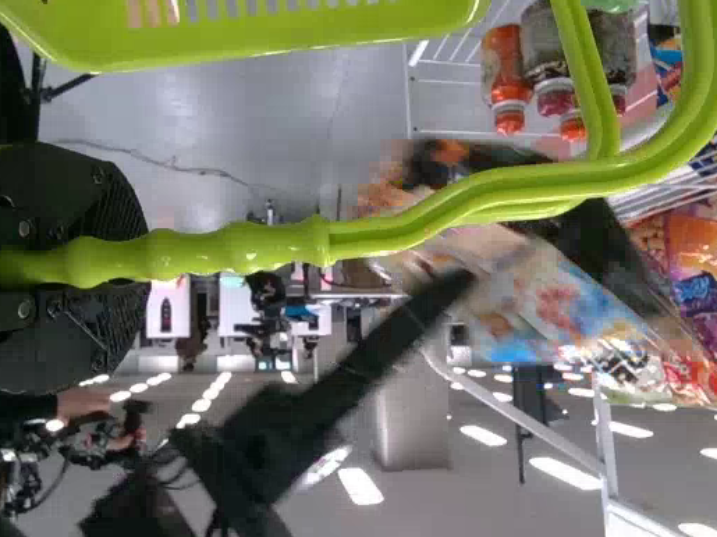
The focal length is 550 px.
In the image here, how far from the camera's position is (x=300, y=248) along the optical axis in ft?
0.468

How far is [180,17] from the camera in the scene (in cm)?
28.9

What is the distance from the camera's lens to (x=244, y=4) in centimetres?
29.1

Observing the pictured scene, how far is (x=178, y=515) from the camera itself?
0.879ft

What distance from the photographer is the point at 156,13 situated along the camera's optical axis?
288mm

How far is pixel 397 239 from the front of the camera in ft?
0.476

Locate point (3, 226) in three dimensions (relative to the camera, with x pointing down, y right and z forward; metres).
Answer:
(-0.011, -0.090, 0.134)

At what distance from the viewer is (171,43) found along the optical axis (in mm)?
290

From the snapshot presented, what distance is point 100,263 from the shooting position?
5.52 inches

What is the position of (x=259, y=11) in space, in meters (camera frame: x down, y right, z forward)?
(-0.139, -0.053, 0.292)
